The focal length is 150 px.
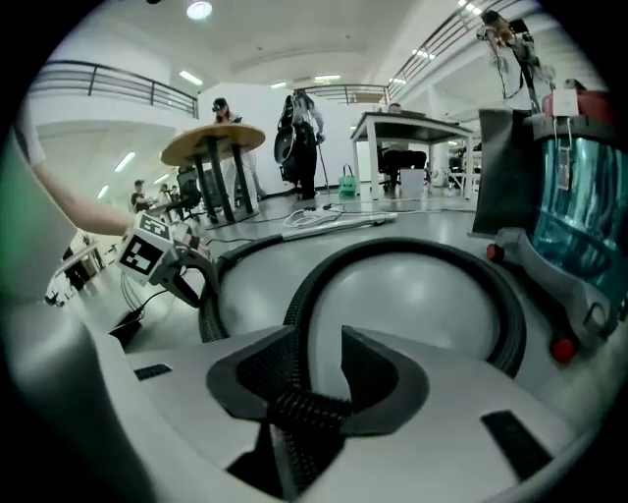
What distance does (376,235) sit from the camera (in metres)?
0.50

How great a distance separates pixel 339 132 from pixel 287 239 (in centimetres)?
369.6

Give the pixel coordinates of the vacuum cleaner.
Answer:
[579,197]

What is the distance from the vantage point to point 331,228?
579mm

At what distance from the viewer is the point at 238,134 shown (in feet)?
2.89

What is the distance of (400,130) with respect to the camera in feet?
3.53

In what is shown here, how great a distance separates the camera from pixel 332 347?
0.596ft

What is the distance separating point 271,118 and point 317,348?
4149 millimetres

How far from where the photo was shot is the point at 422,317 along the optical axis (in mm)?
191

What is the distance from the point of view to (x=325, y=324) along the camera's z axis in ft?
0.71

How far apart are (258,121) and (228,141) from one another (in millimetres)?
2697

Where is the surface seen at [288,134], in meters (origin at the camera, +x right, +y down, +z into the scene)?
(-0.316, -1.270, 1.309)

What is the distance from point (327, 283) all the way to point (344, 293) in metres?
0.05

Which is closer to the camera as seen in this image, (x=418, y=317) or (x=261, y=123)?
(x=418, y=317)

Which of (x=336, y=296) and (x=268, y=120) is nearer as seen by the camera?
(x=336, y=296)

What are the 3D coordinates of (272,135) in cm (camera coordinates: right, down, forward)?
(-105.7, -270.3, 276.9)

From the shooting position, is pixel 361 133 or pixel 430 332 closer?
pixel 430 332

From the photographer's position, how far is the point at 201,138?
71.6 centimetres
